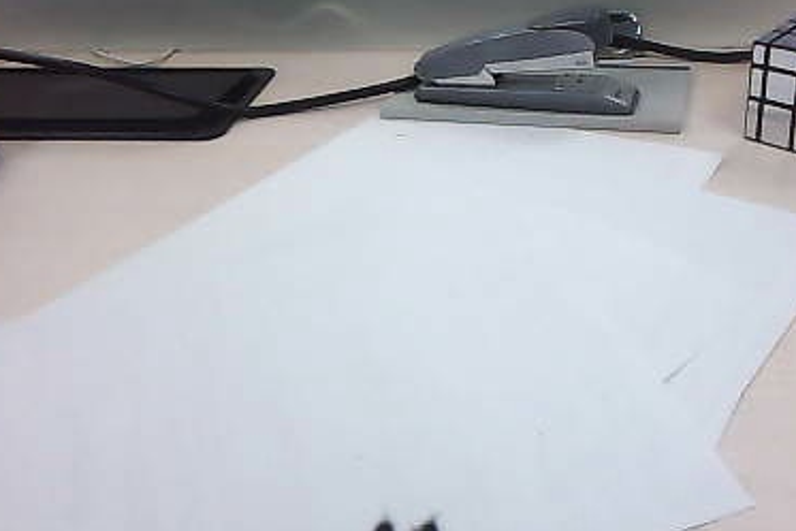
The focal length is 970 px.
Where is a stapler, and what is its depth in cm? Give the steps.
Pixel: (536, 67)
Edge pixels: (525, 109), (527, 24)
Span in the image = sqrt((527 - 525)^2 + (109 - 24)^2) = 85 px
True span ≈ 5.0 cm
Depth = focal length * true span / span in the image = 970 * 5.0 / 85 = 57.1 cm
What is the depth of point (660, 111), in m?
0.56
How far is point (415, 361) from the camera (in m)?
0.38
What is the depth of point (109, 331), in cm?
40.3
